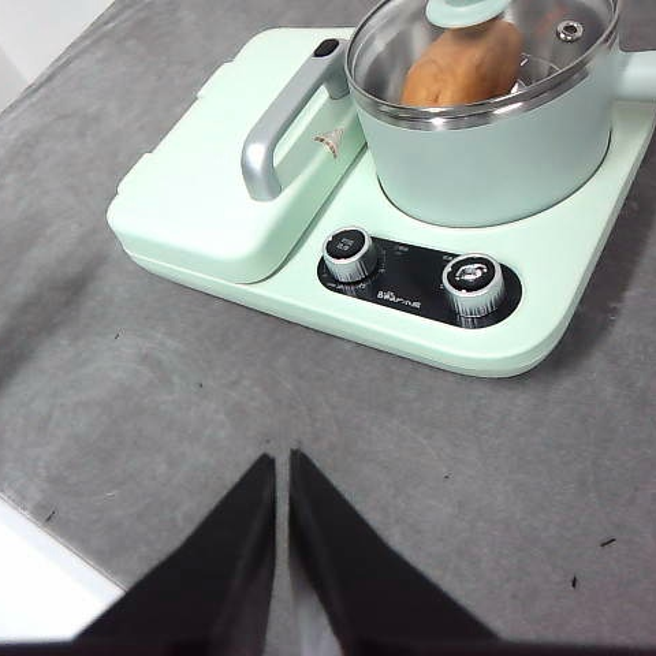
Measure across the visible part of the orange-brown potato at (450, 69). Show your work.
Real size ≈ 6.7 cm
Opposite edges: (407, 80), (521, 52)
Size in the image = √((521 - 407)² + (80 - 52)²) = 117 px
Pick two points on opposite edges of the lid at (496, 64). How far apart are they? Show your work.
Real size ≈ 13.9 cm
Opposite edges: (346, 64), (586, 64)
Size in the image = 586 - 346 = 240 px
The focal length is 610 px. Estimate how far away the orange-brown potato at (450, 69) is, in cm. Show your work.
Depth = focal length × real size / size in the image = 610 × 6.7 / 117 = 34.9 cm
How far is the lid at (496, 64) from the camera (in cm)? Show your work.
Depth = focal length × real size / size in the image = 610 × 13.9 / 240 = 35.3 cm
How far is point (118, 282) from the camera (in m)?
0.577
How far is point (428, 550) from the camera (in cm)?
34.4
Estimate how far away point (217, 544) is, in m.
0.086
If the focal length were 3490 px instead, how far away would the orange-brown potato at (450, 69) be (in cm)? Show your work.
Depth = focal length × real size / size in the image = 3490 × 6.7 / 117 = 199.9 cm
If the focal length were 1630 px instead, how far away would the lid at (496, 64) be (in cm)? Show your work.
Depth = focal length × real size / size in the image = 1630 × 13.9 / 240 = 94.4 cm
